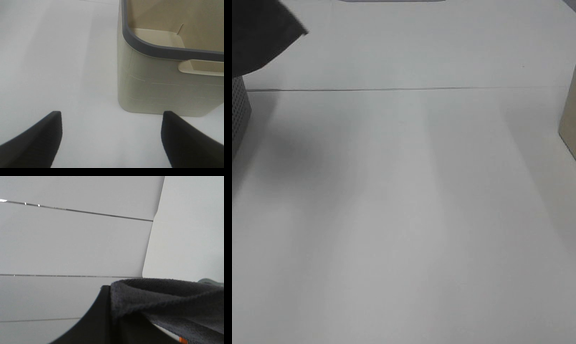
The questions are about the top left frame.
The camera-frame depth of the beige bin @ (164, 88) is three hundred seven millimetres.
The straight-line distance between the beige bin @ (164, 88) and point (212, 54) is ninety-eight millimetres.
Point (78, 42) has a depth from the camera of five hundred thirty-four millimetres.
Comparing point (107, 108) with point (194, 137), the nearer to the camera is point (194, 137).
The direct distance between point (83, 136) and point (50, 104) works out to one hundred seven millimetres.
